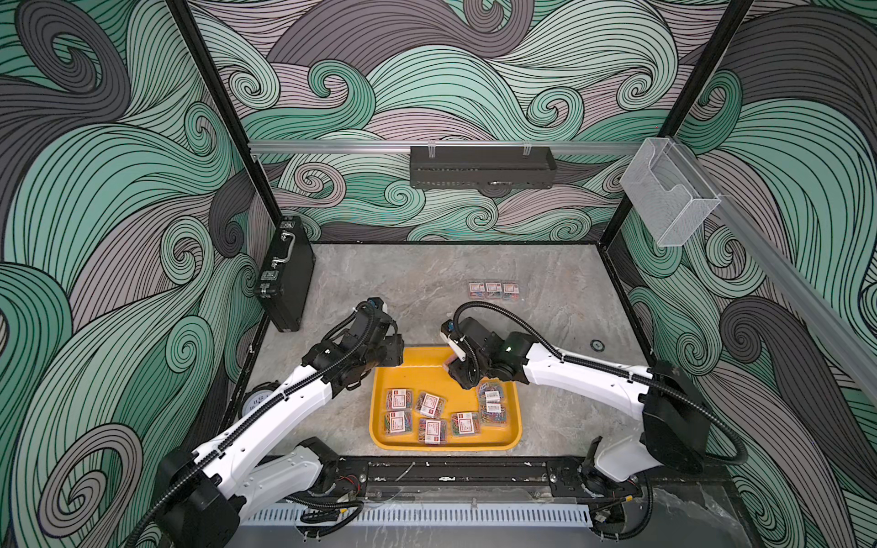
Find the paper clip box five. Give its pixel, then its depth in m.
(431, 405), 0.827 m
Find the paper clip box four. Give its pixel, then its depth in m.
(396, 399), 0.841 m
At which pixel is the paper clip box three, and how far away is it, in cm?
(493, 290), 107.1 cm
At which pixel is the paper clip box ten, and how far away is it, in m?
(492, 414), 0.822 m
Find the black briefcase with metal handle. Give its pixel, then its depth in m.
(282, 288), 0.864 m
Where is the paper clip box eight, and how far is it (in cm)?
(464, 423), 80.6 cm
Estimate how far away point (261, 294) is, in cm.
83.8
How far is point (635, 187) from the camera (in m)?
0.992
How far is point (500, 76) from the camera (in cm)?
84.1
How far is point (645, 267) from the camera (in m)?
1.053
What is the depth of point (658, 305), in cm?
99.3
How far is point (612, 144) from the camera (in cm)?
97.1
